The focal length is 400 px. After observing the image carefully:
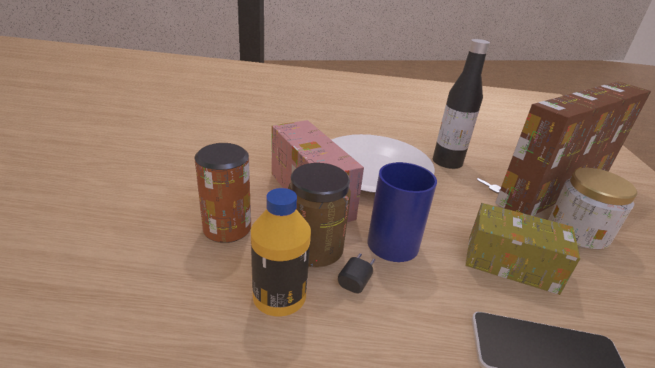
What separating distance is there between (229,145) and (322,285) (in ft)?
0.70

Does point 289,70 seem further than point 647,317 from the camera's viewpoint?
Yes

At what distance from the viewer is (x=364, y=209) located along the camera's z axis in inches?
24.77

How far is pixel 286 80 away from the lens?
1.13 metres

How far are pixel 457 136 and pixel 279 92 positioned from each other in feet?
1.67

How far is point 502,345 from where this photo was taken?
0.42m

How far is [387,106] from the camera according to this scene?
102.2 centimetres

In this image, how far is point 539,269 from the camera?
49.7 centimetres

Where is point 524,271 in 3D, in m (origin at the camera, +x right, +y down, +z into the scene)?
(0.251, 0.112, 0.506)

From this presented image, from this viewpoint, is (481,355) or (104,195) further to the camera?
(104,195)

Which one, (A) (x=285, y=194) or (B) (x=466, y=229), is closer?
(A) (x=285, y=194)

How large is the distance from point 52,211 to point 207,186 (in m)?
0.26

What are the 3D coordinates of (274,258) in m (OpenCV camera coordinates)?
(-0.053, 0.074, 0.396)

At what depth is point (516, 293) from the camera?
0.50 meters

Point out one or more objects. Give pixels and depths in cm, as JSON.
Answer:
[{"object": "mug", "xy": [400, 211], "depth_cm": 48.8}, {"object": "bottle", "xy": [461, 109], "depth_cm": 70.2}, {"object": "charger", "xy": [355, 274], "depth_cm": 47.1}, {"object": "can", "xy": [224, 191], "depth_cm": 48.9}]

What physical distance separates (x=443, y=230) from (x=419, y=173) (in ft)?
0.40

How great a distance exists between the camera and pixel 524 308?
48.1cm

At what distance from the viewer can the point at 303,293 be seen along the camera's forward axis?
44.6 cm
